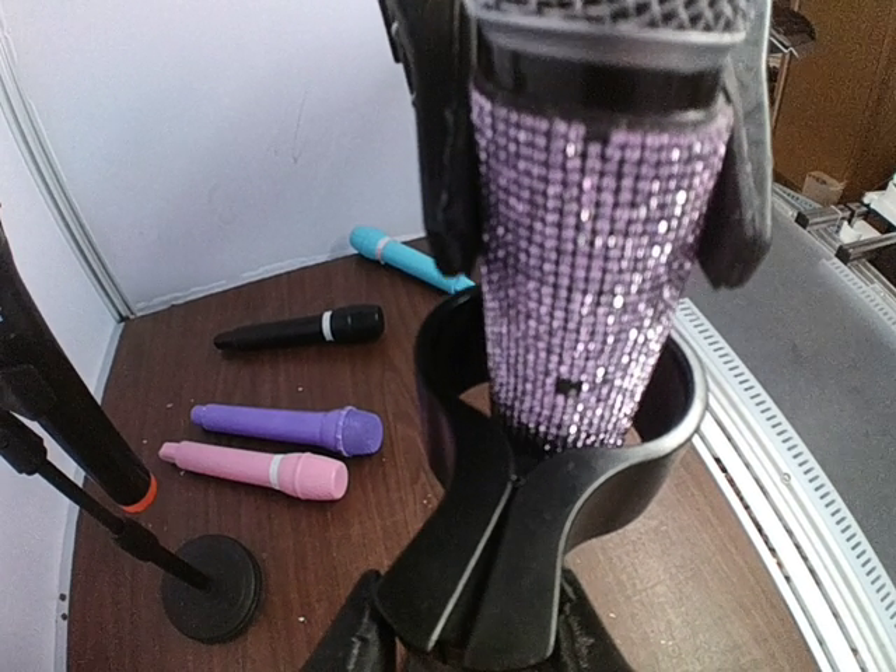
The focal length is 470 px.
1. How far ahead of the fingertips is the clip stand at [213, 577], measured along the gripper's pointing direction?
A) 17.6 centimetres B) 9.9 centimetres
A
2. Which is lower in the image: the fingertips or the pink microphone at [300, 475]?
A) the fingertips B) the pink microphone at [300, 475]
A
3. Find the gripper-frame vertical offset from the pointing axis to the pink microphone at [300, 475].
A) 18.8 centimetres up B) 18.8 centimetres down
B
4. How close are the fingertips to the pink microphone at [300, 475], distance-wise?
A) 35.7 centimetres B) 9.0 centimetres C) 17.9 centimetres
A
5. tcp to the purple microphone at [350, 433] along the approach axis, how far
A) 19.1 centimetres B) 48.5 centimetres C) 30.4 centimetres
C
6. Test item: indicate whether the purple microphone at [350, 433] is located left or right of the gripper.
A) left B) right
A
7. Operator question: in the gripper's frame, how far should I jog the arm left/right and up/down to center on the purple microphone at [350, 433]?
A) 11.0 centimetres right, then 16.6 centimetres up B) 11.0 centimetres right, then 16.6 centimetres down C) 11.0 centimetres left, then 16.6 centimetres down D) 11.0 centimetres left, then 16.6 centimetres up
C
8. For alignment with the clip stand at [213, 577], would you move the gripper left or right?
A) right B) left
B
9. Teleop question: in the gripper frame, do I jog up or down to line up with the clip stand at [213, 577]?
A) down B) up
A
